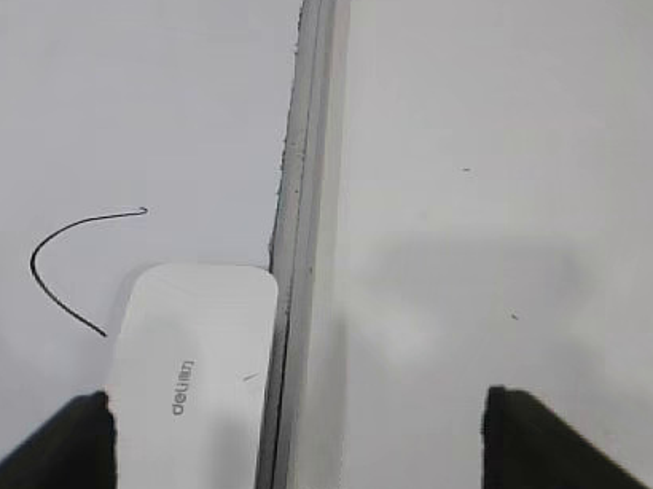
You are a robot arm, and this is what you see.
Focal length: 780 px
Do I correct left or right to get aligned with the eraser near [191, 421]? left
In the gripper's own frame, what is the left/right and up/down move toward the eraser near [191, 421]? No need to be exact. left: 4 centimetres, down: 10 centimetres
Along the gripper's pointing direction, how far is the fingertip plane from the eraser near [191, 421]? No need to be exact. 14 centimetres
